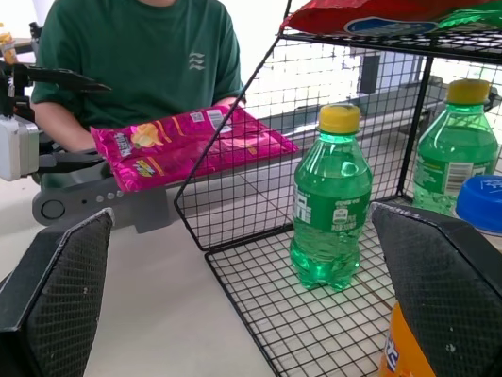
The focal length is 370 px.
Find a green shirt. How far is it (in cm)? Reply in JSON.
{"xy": [168, 60], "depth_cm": 84.1}
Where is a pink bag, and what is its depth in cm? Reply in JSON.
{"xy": [156, 153], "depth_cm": 41.8}
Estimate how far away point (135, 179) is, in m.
0.38
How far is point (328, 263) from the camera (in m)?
0.32
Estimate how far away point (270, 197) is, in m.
0.48
